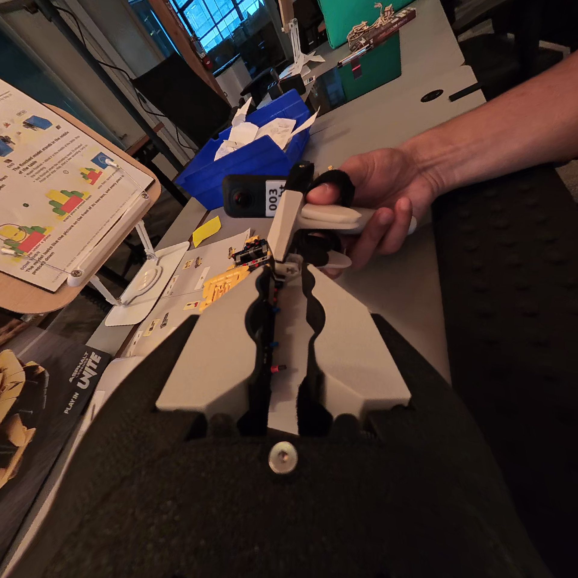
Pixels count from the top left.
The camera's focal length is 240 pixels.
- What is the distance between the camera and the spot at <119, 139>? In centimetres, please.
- Roughly 375.2 cm.
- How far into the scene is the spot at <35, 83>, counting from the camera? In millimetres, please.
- Roughly 3040 mm.
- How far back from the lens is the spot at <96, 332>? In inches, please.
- Roughly 21.4 in.
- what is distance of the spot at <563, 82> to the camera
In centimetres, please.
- Roughly 20.3 cm.
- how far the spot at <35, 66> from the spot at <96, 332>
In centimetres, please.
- Roughly 470.5 cm.
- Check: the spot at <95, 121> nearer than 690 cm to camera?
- Yes.
